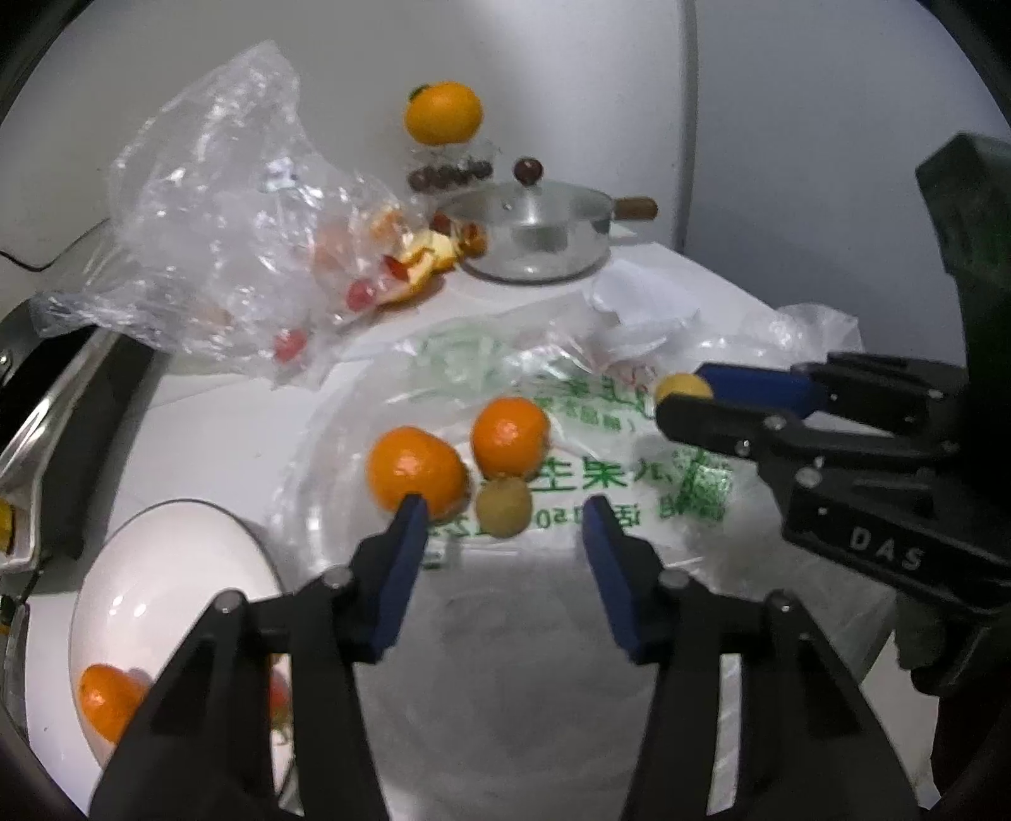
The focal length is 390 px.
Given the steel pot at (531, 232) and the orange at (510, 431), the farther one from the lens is the steel pot.
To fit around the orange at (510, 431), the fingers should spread 0.035 m.
